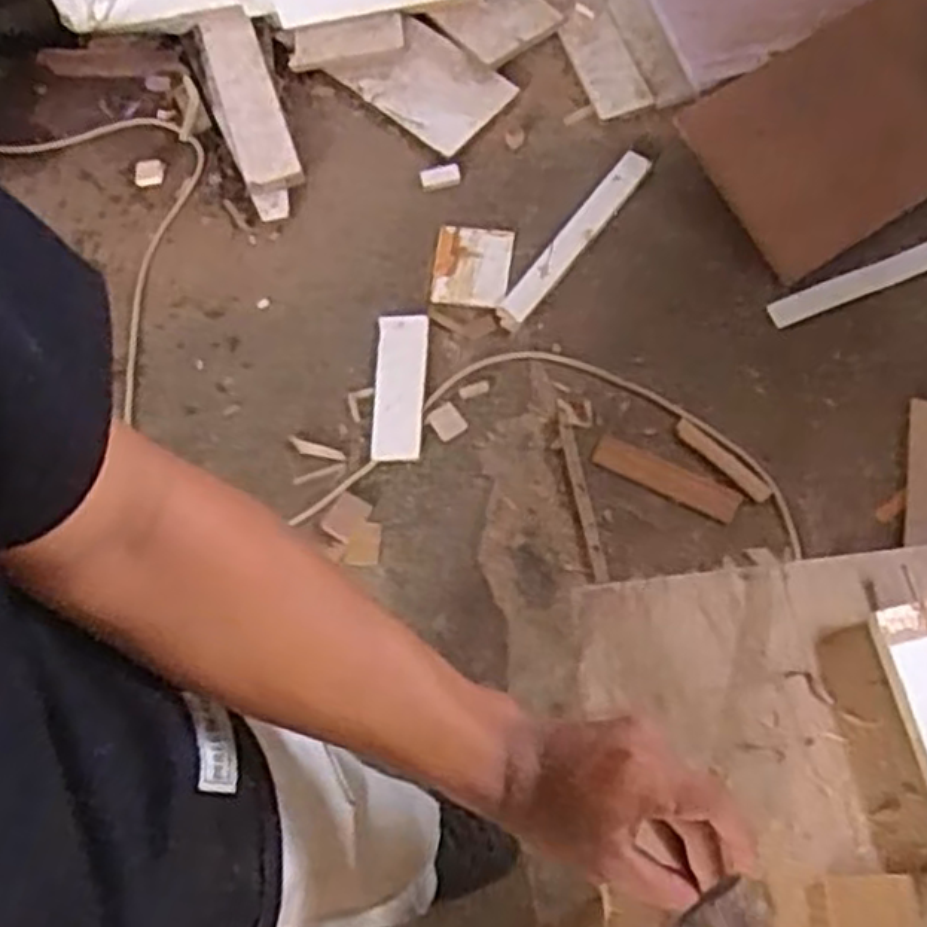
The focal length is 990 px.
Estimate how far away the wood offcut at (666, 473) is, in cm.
142.9
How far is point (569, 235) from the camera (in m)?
1.58
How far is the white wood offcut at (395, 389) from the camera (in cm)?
148.8
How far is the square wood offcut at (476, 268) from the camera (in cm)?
158.7
